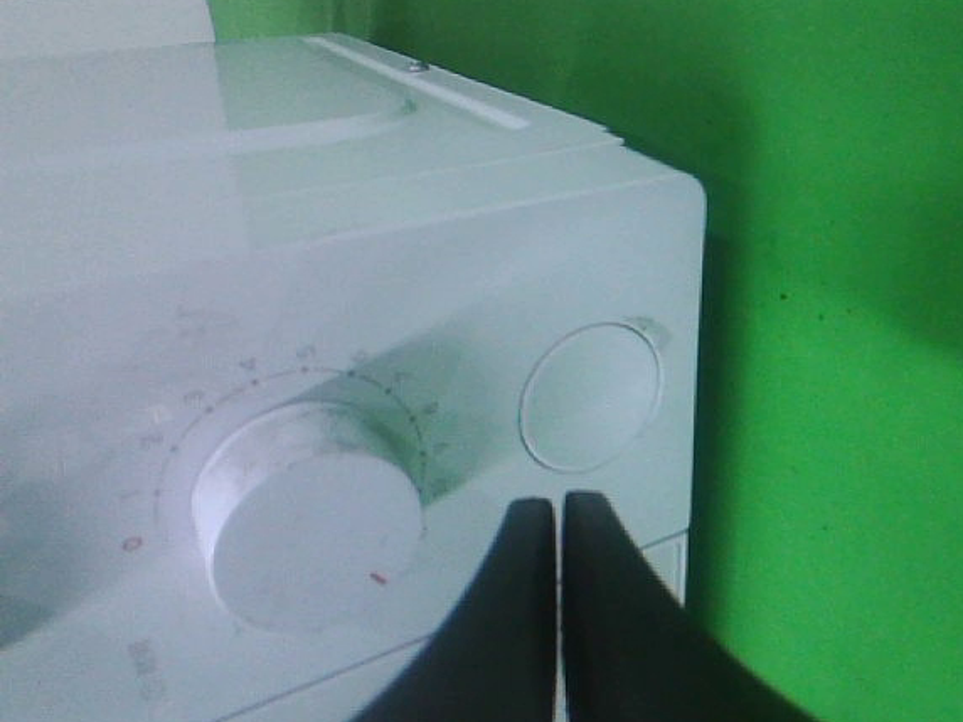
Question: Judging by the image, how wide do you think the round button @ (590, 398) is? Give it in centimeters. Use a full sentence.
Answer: To grasp the round button @ (590, 398), the gripper must open about 3.3 centimeters.

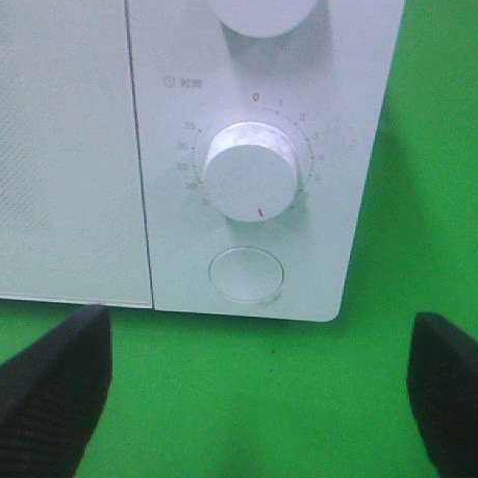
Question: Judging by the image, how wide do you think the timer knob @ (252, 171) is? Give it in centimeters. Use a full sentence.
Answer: To grasp the timer knob @ (252, 171), the gripper must open about 3.5 centimeters.

